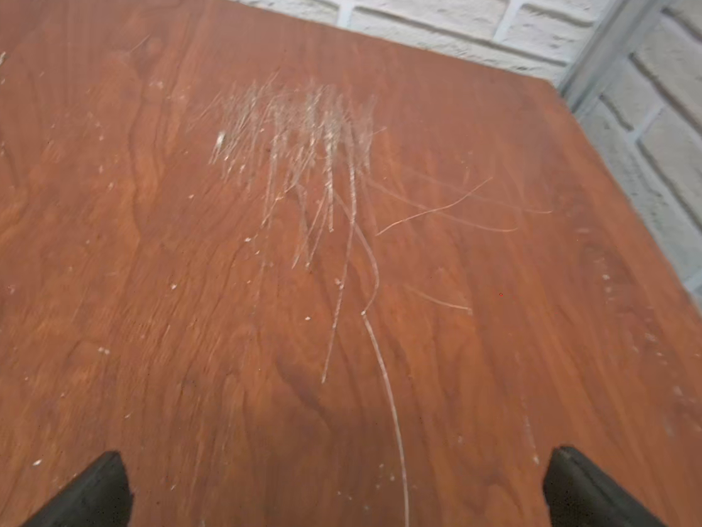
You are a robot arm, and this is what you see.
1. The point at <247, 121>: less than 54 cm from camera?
yes
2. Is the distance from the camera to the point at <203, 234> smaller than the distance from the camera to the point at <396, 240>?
yes
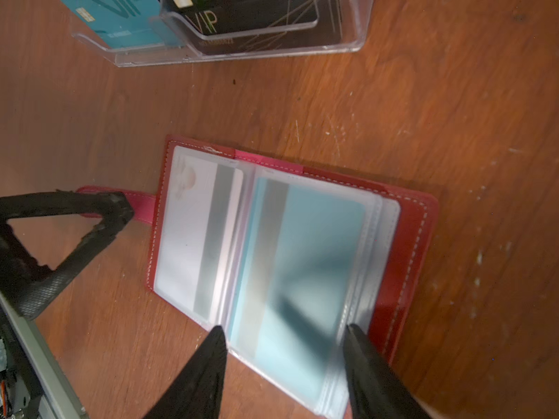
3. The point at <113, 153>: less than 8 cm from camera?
no
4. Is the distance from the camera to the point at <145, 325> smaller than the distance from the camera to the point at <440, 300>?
no
